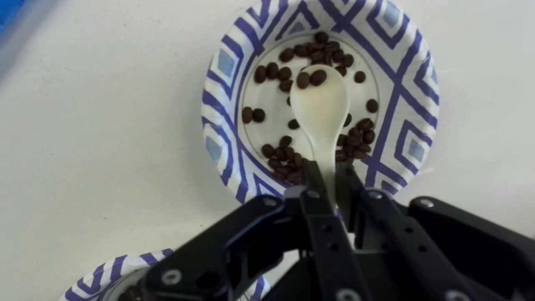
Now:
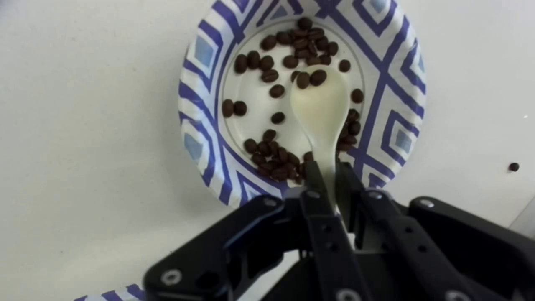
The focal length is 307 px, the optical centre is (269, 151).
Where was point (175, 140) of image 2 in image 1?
[198, 143]
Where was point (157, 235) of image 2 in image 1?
[179, 230]
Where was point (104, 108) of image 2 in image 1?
[137, 112]
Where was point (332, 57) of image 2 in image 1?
[347, 68]
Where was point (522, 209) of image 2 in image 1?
out of view
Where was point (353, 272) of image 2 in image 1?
on the gripper
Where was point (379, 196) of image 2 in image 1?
on the gripper
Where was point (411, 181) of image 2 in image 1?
[426, 190]
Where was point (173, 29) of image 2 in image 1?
[201, 42]
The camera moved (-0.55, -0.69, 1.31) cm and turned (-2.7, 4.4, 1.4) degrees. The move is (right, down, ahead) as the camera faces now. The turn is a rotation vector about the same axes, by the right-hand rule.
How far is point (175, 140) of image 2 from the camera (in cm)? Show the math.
Match in image 1: (198, 143)
Lens distortion: small
Without the rotation = (198, 143) rotated by (2.7, -4.4, -1.4) degrees = (172, 130)
Shift in y = 130 - 140 = -10 px
Pixels from centre = 130 - 151 = -21 px
Depth = (focal length * move down - pixels from centre * move ahead) / shift = (307 * (-0.69) - (-21) * 1.31) / (-10) = (-211.83 - (-27.51)) / (-10) = -184.32 / (-10) = 18.4 cm
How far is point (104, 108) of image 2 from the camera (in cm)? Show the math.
Match in image 1: (137, 112)
Lens distortion: small
Without the rotation = (137, 112) rotated by (2.7, -4.4, -1.4) degrees = (106, 99)
Shift in y = 99 - 108 = -9 px, too small to triangulate
Depth ≈ 17.5 cm
